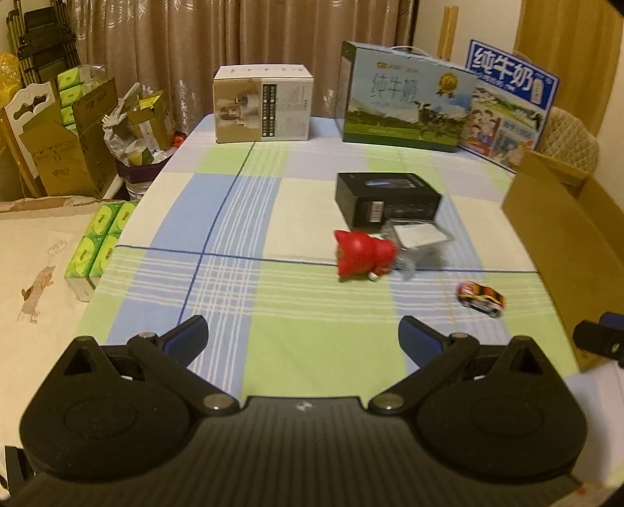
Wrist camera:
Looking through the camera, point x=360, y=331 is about 278 millimeters away.
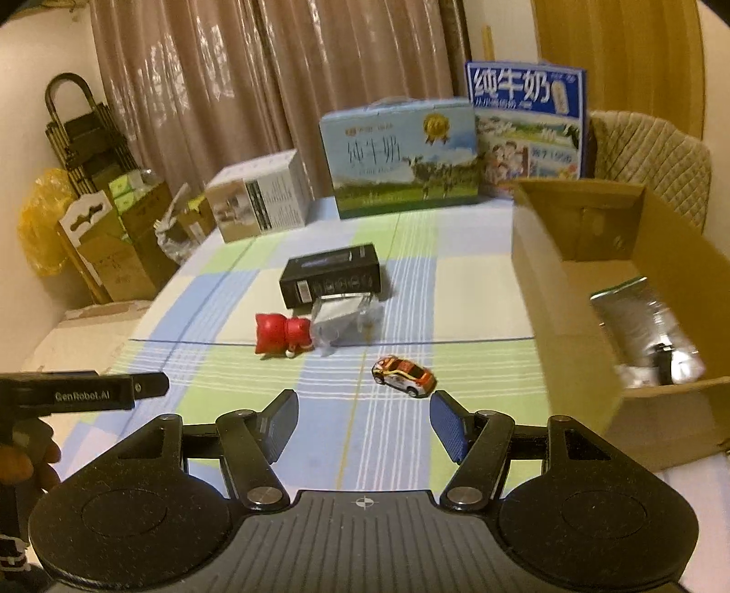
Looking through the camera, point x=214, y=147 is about 1487 millimeters away.
